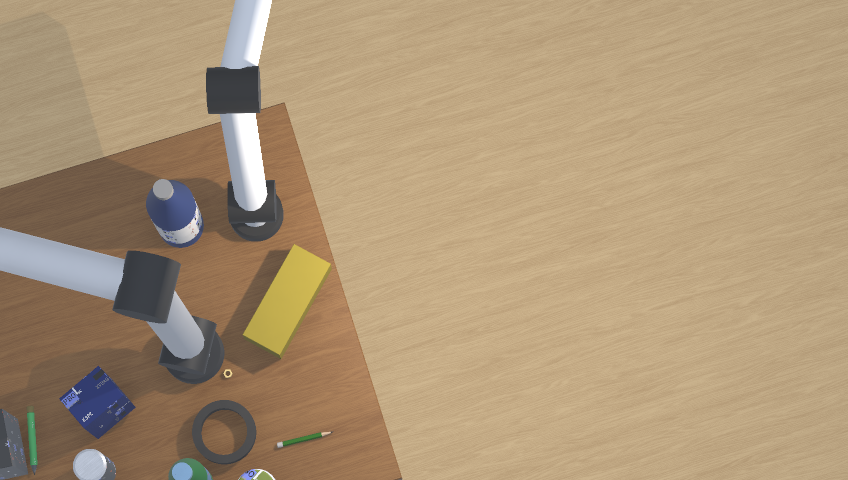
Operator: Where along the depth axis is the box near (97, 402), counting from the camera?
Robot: Approximately 12.0ft.
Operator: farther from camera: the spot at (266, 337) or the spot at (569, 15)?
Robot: The spot at (569, 15) is farther.
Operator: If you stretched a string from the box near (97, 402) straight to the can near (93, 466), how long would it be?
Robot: About 0.3ft, straight-line.
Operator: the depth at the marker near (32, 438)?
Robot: Around 12.5ft.
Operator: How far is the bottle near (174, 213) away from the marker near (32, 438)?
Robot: Somewhere around 1.5ft.
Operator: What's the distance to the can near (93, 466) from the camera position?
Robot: I'd say 12.1ft.
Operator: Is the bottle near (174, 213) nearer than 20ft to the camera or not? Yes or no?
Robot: Yes.
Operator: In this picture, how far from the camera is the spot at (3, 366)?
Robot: Maybe 12.6ft.
